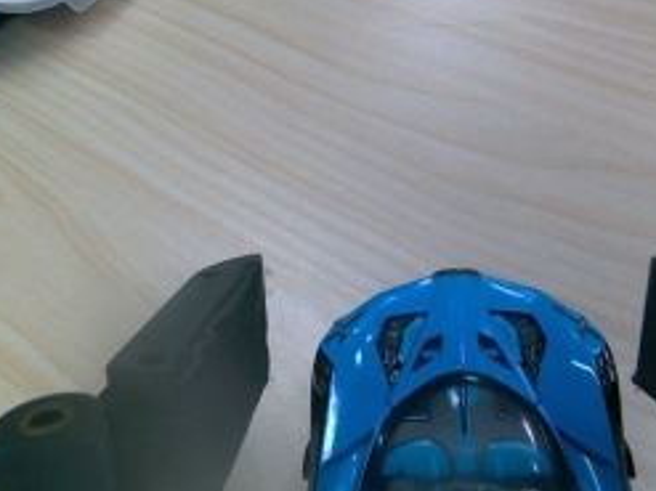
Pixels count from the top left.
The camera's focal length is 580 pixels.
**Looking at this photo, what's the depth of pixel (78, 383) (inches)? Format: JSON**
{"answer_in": 6.6}

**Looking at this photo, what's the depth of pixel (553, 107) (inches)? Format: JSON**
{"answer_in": 7.4}

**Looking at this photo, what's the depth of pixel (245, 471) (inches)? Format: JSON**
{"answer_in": 5.7}

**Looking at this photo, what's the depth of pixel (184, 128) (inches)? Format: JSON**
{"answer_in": 8.5}

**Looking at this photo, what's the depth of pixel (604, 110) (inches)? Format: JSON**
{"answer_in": 7.2}

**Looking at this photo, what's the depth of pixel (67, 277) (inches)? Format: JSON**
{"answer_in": 7.4}

